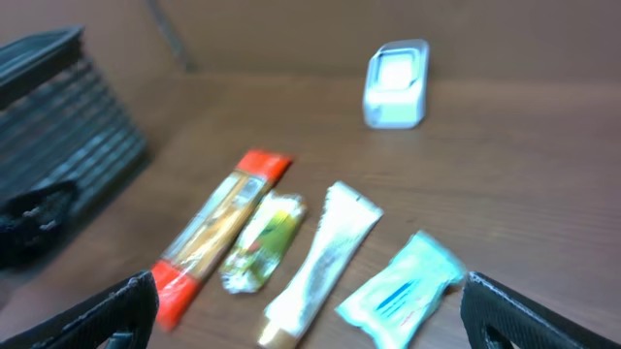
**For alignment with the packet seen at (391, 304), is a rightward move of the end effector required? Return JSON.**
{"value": true}

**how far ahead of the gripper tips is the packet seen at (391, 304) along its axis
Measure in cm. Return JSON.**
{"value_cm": 16.7}

